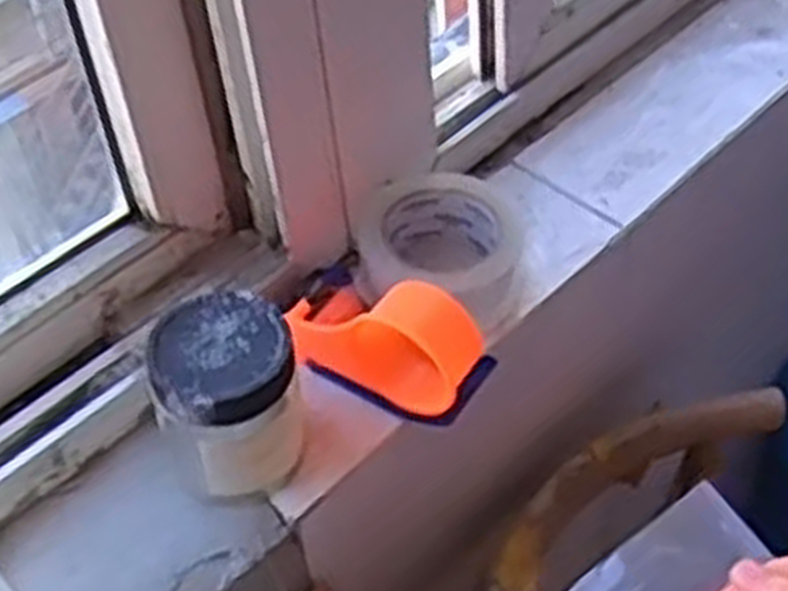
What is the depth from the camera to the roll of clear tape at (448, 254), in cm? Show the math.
Opposite edges: (355, 248), (523, 248)
Real span across the line of sight ≈ 11.7 cm
Span in the image = 523 - 355 = 168 px
Focal length ≈ 1220 px
Depth = focal length · real span / span in the image = 1220 · 11.7 / 168 = 85.0 cm
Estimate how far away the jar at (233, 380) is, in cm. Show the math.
Opposite edges: (224, 287), (224, 499)
Real span across the line of sight ≈ 12.6 cm
Span in the image = 499 - 287 = 212 px
Depth = focal length · real span / span in the image = 1220 · 12.6 / 212 = 72.5 cm
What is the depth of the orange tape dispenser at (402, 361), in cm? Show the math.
Opposite edges: (295, 303), (471, 397)
Real span across the line of sight ≈ 12.7 cm
Span in the image = √((471 - 295)² + (397 - 303)²) = 200 px
Depth = focal length · real span / span in the image = 1220 · 12.7 / 200 = 77.5 cm
